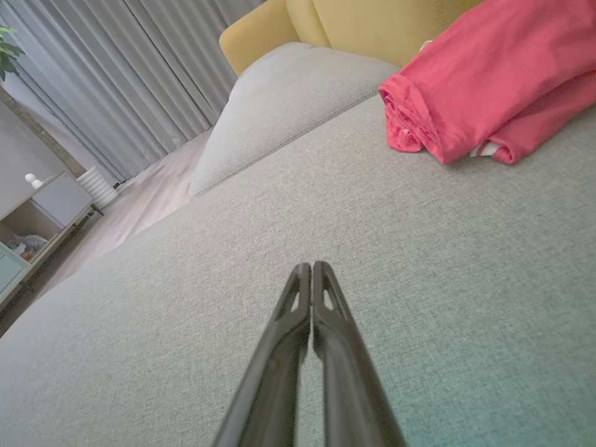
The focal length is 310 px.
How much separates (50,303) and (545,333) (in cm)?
58.2

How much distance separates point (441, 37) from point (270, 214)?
0.708 ft

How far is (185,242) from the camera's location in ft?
1.109

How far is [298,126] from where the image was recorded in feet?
2.053

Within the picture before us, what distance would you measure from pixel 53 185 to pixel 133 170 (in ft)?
4.291

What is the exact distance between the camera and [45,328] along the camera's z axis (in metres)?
0.377

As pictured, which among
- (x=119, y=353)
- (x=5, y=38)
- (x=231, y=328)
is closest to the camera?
(x=231, y=328)

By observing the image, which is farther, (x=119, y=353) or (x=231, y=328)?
(x=119, y=353)

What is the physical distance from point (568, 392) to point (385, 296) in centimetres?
8.6

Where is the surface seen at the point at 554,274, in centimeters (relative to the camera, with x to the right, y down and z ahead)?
(11.9, 2.3, 13.4)

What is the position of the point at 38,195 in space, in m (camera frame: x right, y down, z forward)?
(-1.992, -0.216, 2.380)

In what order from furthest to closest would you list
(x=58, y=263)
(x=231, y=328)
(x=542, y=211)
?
(x=58, y=263)
(x=231, y=328)
(x=542, y=211)

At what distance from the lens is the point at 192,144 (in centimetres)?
334.5

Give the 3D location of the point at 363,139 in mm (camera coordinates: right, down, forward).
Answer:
(66, -83, 311)

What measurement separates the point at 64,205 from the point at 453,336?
3.139m

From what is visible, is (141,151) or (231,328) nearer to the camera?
(231,328)

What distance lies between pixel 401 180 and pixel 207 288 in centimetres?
17.5

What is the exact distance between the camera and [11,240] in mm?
2259

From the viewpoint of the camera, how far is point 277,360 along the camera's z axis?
67 mm

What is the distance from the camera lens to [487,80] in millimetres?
216

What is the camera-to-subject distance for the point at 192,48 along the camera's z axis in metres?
3.273

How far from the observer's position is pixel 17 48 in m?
2.564

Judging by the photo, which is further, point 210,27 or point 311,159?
point 210,27
